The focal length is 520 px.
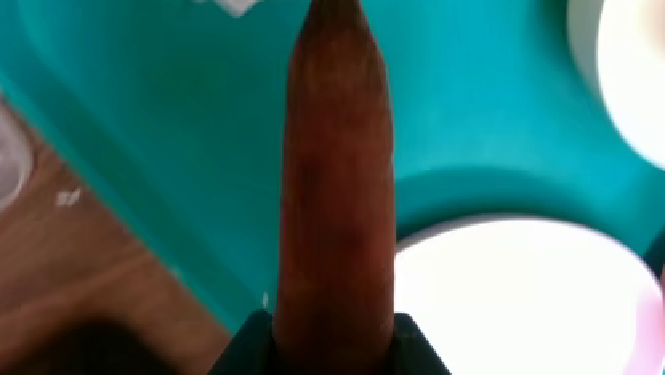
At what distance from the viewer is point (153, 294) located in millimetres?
266

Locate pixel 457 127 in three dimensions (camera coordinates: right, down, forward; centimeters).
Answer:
(5.5, -2.7, 22.7)

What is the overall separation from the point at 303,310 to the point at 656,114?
0.520ft

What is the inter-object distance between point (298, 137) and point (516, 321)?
242 mm

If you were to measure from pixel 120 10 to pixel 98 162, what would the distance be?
0.064m

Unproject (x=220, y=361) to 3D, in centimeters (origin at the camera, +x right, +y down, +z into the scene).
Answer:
(-1.6, 2.4, 7.5)

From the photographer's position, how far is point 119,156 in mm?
225

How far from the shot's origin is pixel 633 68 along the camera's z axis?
169 mm

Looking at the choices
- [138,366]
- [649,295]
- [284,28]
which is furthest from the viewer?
[138,366]

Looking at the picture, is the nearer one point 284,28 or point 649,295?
point 284,28

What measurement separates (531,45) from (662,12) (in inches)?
2.30

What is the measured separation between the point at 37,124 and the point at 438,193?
0.566 feet

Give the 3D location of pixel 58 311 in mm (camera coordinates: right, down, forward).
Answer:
(-140, 63, 269)

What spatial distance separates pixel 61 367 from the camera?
28.5 cm

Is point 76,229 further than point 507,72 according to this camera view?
Yes

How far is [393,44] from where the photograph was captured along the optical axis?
208 mm

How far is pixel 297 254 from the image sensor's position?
0.075 m

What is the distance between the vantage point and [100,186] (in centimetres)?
21.8

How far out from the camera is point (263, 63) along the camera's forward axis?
0.210 m

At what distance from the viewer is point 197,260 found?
248mm

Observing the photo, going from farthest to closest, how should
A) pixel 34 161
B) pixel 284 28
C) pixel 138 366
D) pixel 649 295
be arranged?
pixel 138 366
pixel 649 295
pixel 34 161
pixel 284 28

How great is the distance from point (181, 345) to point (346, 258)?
0.780 ft
